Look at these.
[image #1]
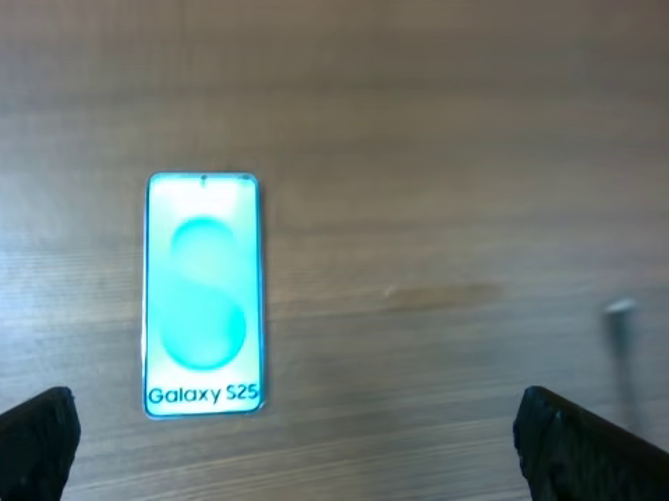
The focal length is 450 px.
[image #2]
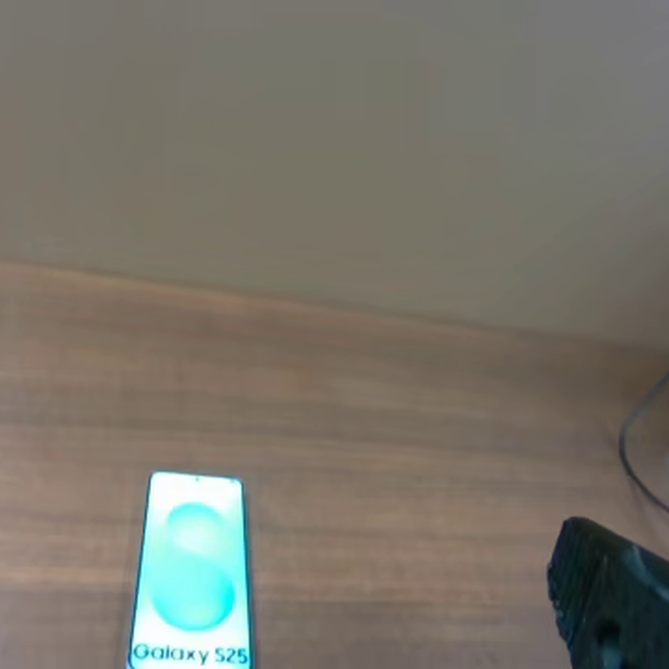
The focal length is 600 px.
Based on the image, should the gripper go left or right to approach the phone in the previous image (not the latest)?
left

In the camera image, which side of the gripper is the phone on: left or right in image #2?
left

